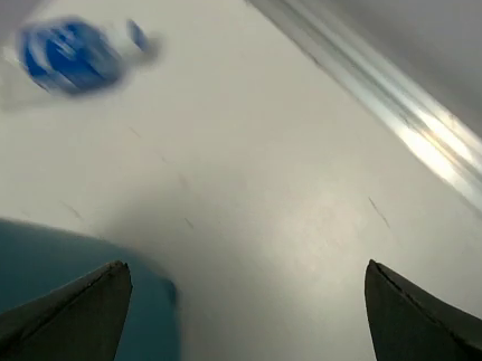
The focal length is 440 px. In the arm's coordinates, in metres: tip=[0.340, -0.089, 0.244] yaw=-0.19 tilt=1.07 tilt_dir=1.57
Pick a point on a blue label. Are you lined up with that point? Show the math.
Blue label: at (67, 56)
Going straight down, the gripper lands at: (347, 285)
Gap right in the picture ~ -0.251 m
Gap up in the picture ~ 0.214 m
Picture right, in the arm's axes = (cos(yaw), sin(yaw)) = (cos(-0.19), sin(-0.19)) = (0.982, -0.189)
Picture up, in the arm's axes = (-sin(yaw), cos(yaw)) = (0.189, 0.982)
Move = gap right * picture right + gap up * picture up = -0.251 * (0.982, -0.189) + 0.214 * (0.189, 0.982) = (-0.206, 0.258) m
Target = tip + move = (0.340, -0.089) + (-0.206, 0.258) = (0.134, 0.169) m
Length of the move = sqrt((-0.206)**2 + 0.258**2) = 0.330 m
Lined up (within 0.02 m)? 0.330 >= 0.02, so no
